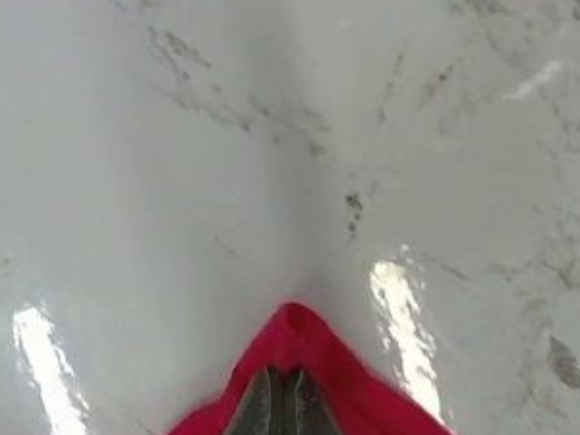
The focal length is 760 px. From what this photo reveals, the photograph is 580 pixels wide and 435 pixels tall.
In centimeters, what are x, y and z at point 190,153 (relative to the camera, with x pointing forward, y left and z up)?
(15.1, 2.0, 1.2)

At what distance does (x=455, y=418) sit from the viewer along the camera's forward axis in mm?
157

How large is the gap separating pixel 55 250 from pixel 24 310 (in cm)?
1.4

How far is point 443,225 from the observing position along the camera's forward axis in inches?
6.04

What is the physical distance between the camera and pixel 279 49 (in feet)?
0.493

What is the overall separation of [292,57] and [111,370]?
0.073m

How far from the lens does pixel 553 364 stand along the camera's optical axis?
156 millimetres

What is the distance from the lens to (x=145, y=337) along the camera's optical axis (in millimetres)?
154

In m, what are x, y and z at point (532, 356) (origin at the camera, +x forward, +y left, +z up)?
(0.156, -0.051, -0.029)

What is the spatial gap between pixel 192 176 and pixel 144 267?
2.1cm

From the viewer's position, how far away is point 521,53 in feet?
0.497

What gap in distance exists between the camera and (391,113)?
15.2cm

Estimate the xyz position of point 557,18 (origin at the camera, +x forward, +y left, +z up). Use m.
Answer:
(0.151, -0.052, 0.039)

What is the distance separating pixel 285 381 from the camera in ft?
0.466

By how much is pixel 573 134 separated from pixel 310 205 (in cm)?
5.5

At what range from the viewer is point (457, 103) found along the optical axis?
5.97 inches

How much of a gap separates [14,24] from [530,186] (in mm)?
106
